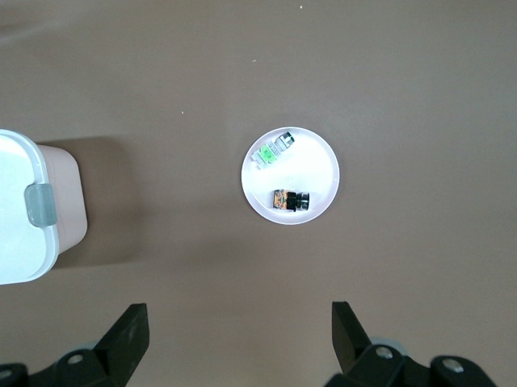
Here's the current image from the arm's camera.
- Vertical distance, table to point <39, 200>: 15.7 centimeters
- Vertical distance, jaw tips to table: 45.1 centimeters
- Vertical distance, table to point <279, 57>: 0.0 centimeters
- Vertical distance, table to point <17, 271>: 15.2 centimeters
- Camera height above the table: 60.7 centimeters
